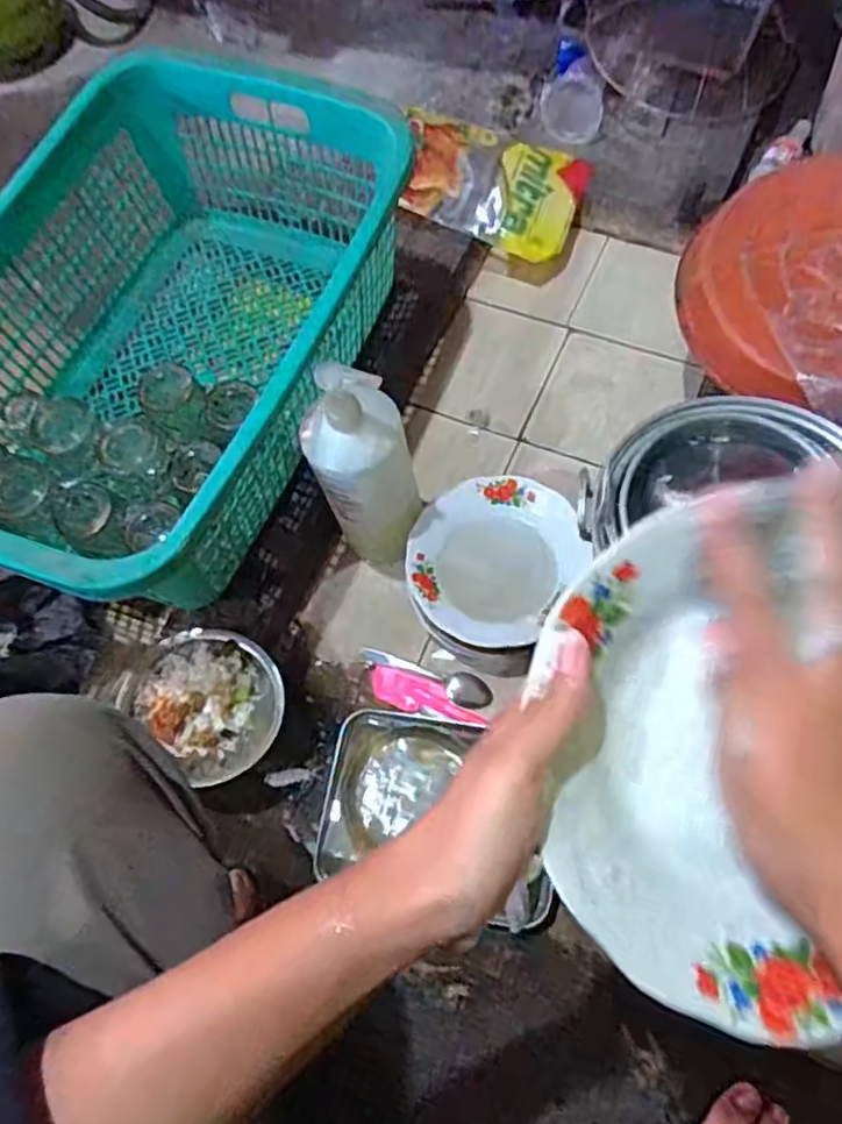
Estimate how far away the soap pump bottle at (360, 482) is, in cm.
80.6
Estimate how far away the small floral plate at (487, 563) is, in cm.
87.2
